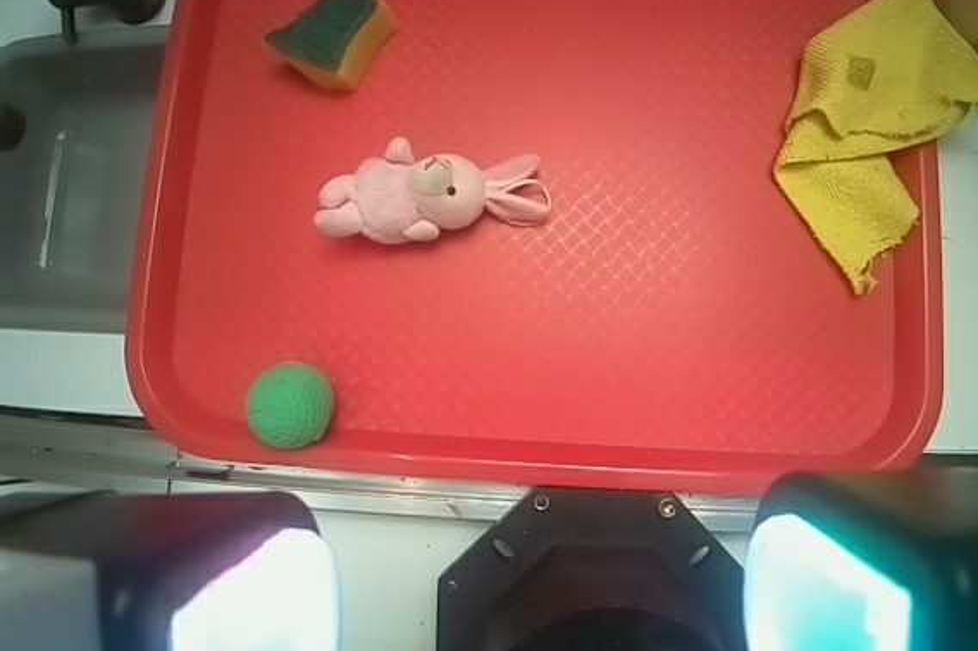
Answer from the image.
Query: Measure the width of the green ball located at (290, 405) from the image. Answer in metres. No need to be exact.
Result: Around 0.04 metres across.
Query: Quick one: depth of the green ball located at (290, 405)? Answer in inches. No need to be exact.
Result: About 10 inches.
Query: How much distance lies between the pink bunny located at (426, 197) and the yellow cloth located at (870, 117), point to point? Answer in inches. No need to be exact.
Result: approx 9 inches
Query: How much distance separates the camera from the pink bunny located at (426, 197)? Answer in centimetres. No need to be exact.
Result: Depth: 26 centimetres.
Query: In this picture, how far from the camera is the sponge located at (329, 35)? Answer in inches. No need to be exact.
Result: It's roughly 11 inches from the lens.
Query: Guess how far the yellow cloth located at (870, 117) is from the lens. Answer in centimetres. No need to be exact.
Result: 29 centimetres from the camera.
